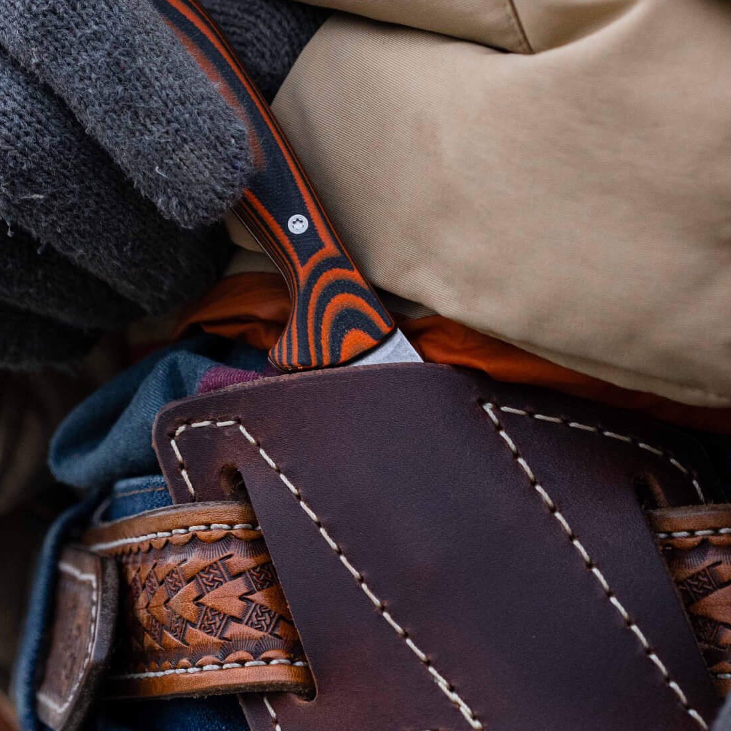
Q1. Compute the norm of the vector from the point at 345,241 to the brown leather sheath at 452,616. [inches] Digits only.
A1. 3.5

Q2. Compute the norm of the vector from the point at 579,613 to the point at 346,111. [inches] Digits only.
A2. 4.9

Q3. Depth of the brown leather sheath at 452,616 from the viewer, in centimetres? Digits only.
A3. 33.2

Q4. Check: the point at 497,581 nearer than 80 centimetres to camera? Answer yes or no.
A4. yes

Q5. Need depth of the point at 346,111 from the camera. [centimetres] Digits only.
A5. 35.3

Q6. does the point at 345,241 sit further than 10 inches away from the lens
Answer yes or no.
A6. yes

